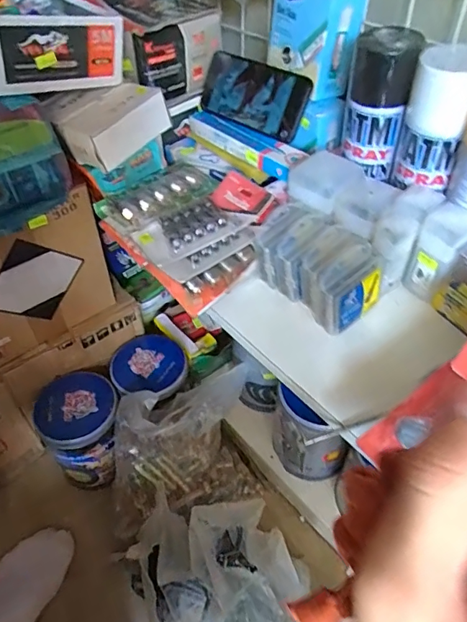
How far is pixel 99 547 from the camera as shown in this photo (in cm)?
66.4

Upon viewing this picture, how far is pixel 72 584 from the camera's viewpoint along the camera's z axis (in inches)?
24.86

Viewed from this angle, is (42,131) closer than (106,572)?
Yes

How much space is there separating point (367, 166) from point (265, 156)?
121 mm

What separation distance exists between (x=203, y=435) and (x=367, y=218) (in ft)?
1.22

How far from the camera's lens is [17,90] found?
50.0 centimetres

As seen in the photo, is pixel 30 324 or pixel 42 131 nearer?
pixel 42 131

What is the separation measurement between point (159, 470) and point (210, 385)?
0.13 metres

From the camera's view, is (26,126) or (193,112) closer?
(26,126)

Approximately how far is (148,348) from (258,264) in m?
0.29

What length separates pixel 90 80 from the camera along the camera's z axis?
0.55 metres

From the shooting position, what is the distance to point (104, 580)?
2.084 ft

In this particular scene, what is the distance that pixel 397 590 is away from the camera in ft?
0.37

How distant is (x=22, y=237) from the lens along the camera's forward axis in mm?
538

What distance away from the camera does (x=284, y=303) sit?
53.3cm

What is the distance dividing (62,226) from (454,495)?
55.0cm

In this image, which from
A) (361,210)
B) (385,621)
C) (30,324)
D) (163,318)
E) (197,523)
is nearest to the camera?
(385,621)

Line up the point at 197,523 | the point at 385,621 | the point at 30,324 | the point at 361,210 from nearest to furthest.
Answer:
the point at 385,621 → the point at 361,210 → the point at 197,523 → the point at 30,324

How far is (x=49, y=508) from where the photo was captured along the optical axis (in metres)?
0.74

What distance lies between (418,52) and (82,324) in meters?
0.54

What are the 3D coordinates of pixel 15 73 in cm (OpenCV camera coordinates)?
(-23.9, -26.0, 50.3)

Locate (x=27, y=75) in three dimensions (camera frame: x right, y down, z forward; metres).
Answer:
(-0.226, -0.258, 0.503)

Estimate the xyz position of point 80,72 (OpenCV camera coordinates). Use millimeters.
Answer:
(-176, -275, 529)
